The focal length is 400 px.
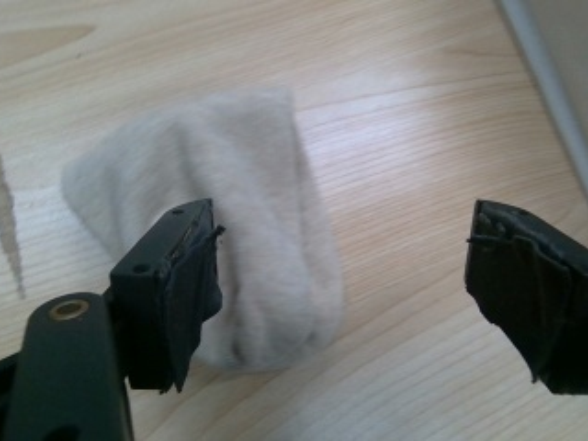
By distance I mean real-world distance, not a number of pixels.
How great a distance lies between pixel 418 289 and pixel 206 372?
3.74 inches

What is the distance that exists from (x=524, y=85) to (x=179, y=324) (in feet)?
0.671

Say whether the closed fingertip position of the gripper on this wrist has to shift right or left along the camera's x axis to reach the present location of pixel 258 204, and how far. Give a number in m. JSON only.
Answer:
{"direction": "left", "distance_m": 0.024}

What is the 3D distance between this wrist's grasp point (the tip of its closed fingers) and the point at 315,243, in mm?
48

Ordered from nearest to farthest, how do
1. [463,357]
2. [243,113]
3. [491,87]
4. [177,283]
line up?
[177,283], [243,113], [463,357], [491,87]

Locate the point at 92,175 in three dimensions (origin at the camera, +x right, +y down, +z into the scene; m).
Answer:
(-0.073, -0.016, 0.146)

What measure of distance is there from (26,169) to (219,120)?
0.080m

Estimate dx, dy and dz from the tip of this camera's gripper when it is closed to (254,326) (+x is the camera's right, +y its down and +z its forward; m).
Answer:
(-0.025, 0.026, 0.013)

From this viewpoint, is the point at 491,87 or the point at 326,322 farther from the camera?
the point at 491,87

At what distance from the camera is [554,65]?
190mm

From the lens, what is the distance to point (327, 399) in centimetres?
16.1

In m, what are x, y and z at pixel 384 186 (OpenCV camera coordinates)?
(0.041, -0.015, 0.178)

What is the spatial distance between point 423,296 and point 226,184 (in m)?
0.102

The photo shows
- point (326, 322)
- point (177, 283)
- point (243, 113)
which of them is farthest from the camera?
point (326, 322)

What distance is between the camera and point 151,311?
0.229 ft

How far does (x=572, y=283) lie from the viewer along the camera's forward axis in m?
0.069

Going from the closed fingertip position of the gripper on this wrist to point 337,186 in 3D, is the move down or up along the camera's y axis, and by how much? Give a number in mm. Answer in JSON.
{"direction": "up", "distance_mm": 22}

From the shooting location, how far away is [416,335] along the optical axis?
0.563 ft

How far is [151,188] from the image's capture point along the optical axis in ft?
0.409

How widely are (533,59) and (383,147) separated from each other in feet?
0.306

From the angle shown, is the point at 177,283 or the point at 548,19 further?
the point at 548,19

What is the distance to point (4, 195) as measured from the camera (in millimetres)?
149

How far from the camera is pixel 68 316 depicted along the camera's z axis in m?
0.066

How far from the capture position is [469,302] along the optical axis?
0.585ft

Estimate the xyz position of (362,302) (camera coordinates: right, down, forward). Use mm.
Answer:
(29, 35, 169)

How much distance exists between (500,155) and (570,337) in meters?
0.141

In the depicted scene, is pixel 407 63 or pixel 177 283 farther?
pixel 407 63
